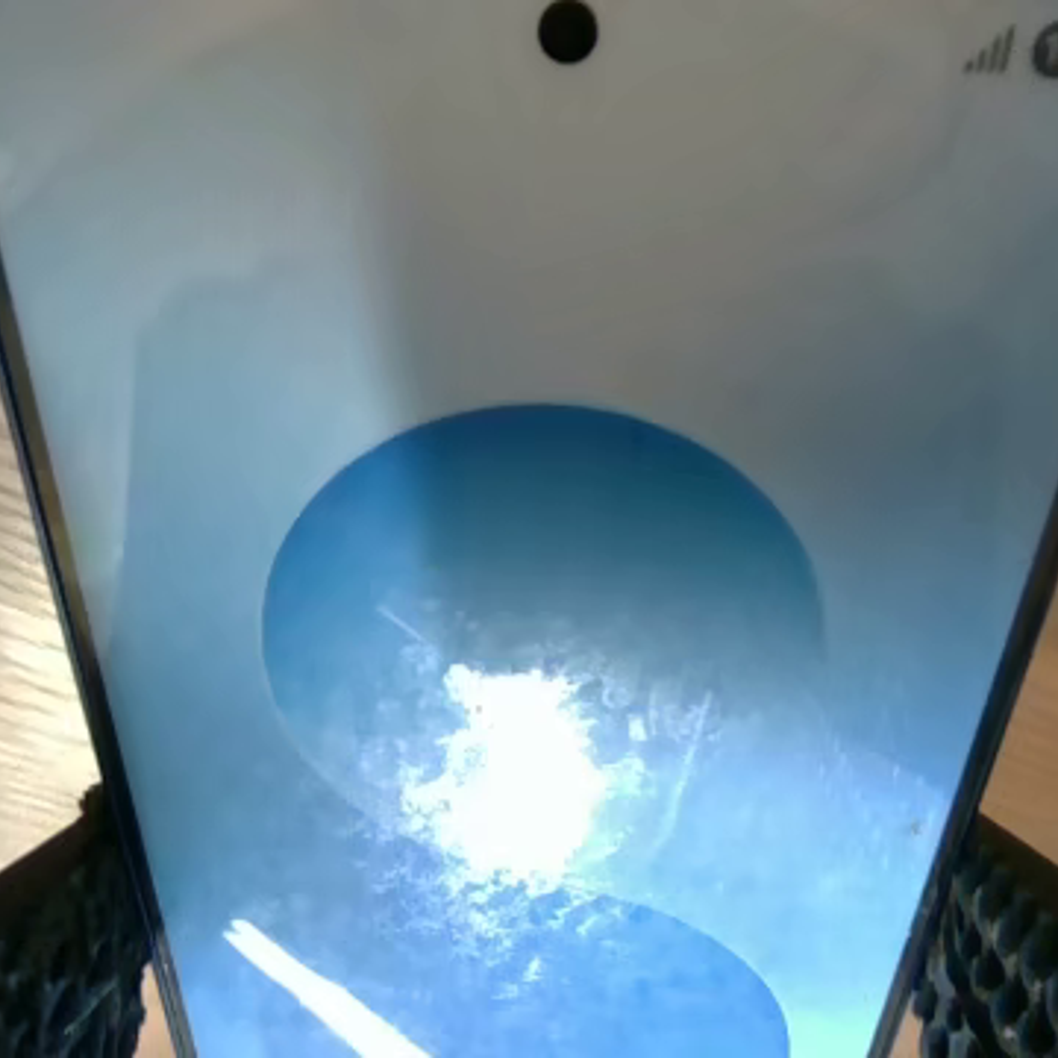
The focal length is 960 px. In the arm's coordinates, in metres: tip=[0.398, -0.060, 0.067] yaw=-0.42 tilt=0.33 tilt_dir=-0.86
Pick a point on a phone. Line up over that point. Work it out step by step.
Phone: pixel (565, 324)
Going straight down, the gripper lands at: (531, 867)
Error right in the picture ≈ 0.002 m
Error up in the picture ≈ 0.057 m
Picture right, in the arm's axes = (cos(yaw), sin(yaw)) = (cos(-0.42), sin(-0.42)) = (0.913, -0.408)
Picture up, in the arm's axes = (-sin(yaw), cos(yaw)) = (0.408, 0.913)
Move = error right × picture right + error up × picture up = 0.002 × (0.913, -0.408) + 0.057 × (0.408, 0.913) = (0.025, 0.051) m
Goal = tip + move = (0.398, -0.060) + (0.025, 0.051) = (0.423, -0.009) m
Length of the move = √(0.025² + 0.051²) = 0.057 m
Lined up before moving (within 0.02 m)? 0.057 ≥ 0.02, so no
